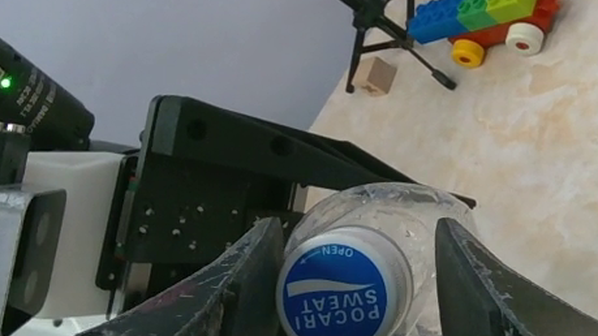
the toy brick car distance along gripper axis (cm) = 28
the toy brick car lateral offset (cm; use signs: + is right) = 10
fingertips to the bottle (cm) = 2
